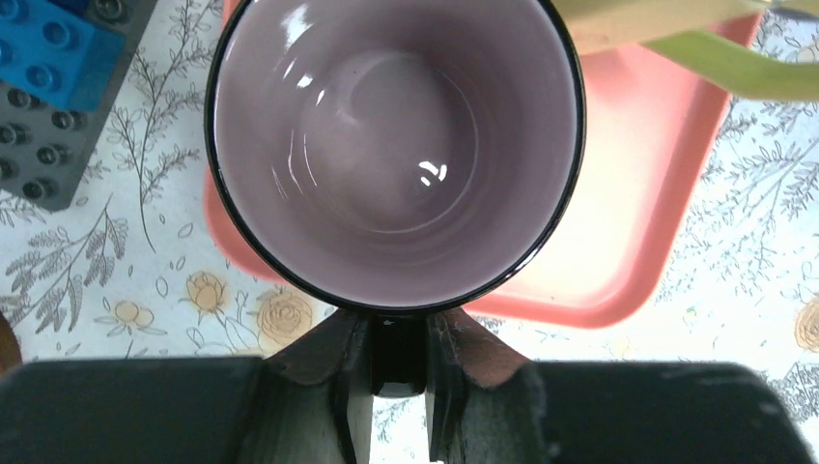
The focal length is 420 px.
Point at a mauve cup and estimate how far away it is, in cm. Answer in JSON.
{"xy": [396, 108], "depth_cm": 13.2}
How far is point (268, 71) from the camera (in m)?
0.11
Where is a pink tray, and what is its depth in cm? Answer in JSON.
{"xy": [587, 282], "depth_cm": 21.7}
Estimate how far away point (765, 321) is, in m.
0.24
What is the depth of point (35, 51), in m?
0.14
